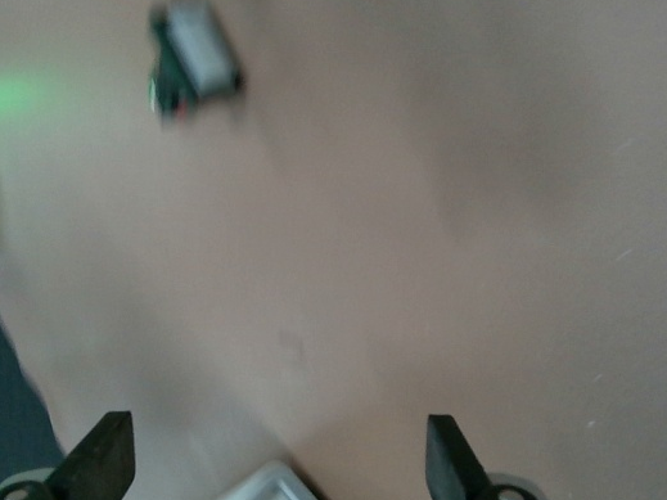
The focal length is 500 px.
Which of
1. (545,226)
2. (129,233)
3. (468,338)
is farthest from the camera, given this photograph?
(129,233)

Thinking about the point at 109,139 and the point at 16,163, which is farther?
the point at 16,163

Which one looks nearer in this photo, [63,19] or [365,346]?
[365,346]

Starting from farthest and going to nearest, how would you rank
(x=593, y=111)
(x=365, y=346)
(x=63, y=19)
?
(x=63, y=19), (x=365, y=346), (x=593, y=111)

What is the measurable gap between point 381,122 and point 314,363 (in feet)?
0.53

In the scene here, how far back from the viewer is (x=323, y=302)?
0.978ft

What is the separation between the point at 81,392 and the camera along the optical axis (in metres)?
0.55

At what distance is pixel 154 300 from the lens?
1.303ft

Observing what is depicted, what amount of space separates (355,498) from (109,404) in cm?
30.6

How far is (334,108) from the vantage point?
0.25 metres

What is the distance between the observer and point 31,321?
1.830 ft

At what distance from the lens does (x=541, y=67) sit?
19.3 centimetres

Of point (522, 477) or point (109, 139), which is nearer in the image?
point (522, 477)

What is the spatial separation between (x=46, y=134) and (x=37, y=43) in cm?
7.2

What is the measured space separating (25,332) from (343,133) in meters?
0.53

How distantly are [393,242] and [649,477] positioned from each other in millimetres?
157

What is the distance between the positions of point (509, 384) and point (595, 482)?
0.06 m

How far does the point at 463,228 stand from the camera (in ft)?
0.77

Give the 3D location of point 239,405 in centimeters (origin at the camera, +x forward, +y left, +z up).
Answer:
(38.5, 7.4, -12.2)

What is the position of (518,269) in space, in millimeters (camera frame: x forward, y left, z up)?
(227, -83, -9)

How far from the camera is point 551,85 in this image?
194 mm

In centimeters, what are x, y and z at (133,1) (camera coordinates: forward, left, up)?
(29.4, 12.1, 15.0)

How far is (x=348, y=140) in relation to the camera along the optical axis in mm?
249
